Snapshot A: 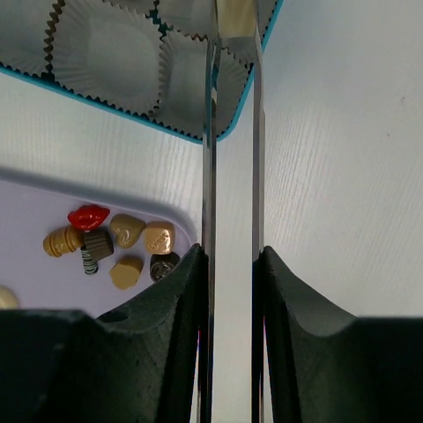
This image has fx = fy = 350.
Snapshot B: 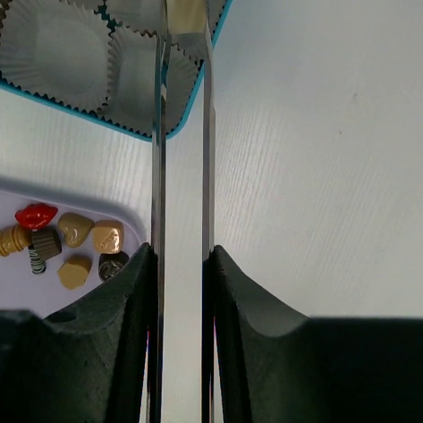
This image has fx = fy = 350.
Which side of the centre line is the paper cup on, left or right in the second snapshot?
left

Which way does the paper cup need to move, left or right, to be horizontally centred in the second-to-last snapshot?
right

